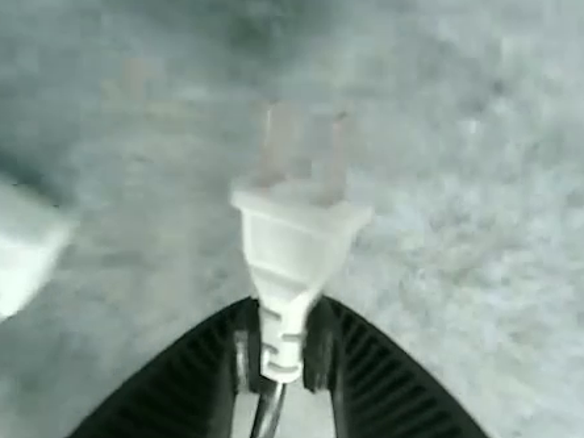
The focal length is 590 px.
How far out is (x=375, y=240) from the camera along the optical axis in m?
0.177

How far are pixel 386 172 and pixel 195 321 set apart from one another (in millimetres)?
80

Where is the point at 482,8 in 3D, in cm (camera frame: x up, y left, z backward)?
(5.3, -4.7, -14.5)

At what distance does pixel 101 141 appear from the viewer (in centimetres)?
16.9

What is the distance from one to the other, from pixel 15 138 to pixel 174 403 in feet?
0.356

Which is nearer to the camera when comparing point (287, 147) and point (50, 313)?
point (287, 147)

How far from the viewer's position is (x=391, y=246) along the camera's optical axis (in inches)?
7.00

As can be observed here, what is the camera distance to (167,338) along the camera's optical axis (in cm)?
20.0

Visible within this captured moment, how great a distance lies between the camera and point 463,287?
0.598 ft

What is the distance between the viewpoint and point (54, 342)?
20.3 centimetres

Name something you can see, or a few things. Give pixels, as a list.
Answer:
- white plug (292,234)

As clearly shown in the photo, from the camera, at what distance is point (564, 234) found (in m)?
0.171

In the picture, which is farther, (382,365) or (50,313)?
(50,313)

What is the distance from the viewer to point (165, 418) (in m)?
0.092

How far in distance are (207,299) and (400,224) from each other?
0.066 m

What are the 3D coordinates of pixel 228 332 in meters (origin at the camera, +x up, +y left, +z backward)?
(-0.021, 0.012, -0.114)

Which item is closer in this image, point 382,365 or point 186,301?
point 382,365

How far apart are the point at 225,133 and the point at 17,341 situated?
10.4 centimetres
